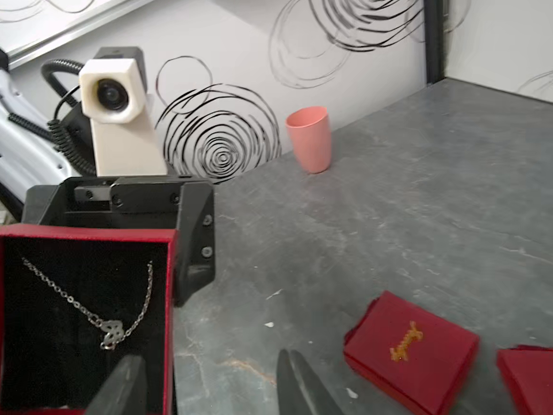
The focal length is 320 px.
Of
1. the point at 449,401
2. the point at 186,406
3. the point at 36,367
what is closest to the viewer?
the point at 36,367

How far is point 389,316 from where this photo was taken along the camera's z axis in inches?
14.63

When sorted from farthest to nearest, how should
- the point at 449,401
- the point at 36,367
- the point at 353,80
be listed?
1. the point at 353,80
2. the point at 449,401
3. the point at 36,367

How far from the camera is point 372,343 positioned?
1.161ft

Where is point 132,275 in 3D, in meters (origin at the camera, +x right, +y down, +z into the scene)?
(-0.066, 0.029, 0.138)

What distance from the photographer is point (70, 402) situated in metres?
0.13

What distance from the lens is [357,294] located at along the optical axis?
0.44 meters

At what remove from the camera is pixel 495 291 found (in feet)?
1.35

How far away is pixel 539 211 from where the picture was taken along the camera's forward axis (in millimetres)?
477

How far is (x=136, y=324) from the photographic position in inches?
5.49

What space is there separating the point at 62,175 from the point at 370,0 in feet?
2.34

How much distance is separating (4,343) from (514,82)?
86.8 centimetres

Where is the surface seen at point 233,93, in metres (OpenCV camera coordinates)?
(-0.101, -0.242, 0.710)

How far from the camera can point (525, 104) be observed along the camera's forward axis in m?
0.65

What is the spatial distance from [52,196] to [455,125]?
2.215 ft

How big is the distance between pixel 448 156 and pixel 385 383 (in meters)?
0.40

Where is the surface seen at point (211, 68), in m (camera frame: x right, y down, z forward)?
(-0.144, -0.281, 0.666)

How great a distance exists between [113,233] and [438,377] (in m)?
0.31

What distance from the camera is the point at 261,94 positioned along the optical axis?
73.3 cm

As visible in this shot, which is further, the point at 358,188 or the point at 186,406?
the point at 358,188

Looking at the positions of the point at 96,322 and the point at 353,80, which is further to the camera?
the point at 353,80

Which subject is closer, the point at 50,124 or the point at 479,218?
the point at 50,124

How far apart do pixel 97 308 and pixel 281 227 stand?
17.30 inches
